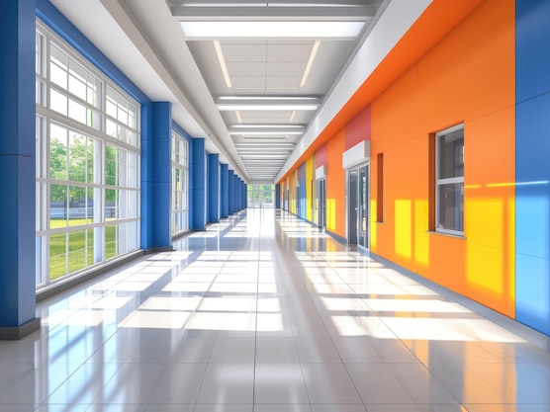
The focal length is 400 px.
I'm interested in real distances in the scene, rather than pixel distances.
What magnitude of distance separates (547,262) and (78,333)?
5462mm

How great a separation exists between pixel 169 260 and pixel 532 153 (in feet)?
27.6

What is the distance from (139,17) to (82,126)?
235 cm

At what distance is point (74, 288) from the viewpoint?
7.12m

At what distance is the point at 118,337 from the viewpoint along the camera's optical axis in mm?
4652

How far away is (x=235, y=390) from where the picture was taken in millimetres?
3400

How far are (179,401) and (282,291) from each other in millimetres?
3955

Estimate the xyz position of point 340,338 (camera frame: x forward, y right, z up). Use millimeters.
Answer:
(4741, 776, -1570)

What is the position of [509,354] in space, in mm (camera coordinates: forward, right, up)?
(4330, 2499, -1581)

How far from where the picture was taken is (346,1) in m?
7.57

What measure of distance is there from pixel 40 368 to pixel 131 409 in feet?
4.51

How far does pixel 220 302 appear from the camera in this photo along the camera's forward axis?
247 inches

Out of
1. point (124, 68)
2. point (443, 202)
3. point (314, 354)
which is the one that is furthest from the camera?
point (124, 68)

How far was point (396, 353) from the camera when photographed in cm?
429

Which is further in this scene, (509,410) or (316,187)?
(316,187)

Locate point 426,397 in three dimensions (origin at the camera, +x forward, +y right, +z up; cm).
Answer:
(333, 125, -159)

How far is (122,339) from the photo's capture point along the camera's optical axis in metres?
4.58

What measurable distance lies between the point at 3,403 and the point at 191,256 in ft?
26.6

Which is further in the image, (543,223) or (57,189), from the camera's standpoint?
(57,189)

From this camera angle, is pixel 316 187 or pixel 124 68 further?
pixel 316 187

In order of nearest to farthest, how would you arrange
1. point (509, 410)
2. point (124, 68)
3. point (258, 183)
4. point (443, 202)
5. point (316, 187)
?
point (509, 410), point (443, 202), point (124, 68), point (316, 187), point (258, 183)

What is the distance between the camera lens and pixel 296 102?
1432cm

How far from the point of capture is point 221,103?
13972 millimetres
